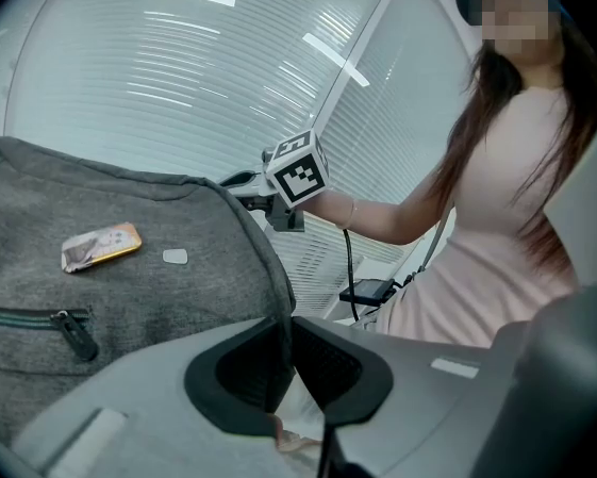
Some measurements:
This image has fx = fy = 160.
Which of these two is further from the camera: pixel column 415, row 257, pixel column 312, row 305?
pixel column 415, row 257
Which of these two is further from the camera: pixel column 313, row 301, pixel column 179, row 331?
pixel column 313, row 301
Which of these two is further from the camera: pixel column 208, row 151, pixel column 179, row 193?
pixel column 208, row 151
For this image, is pixel column 232, row 227 less than 7.5 cm away from the camera? Answer yes or no.
no
For the log: distance between pixel column 415, row 257 and pixel column 232, row 227? Measure in cm. A rough figure will do. Number only.
132
How far apart are pixel column 208, row 151 and pixel column 312, row 305 in real space, point to point? Measure in cm. A rough figure will do. Number only.
89
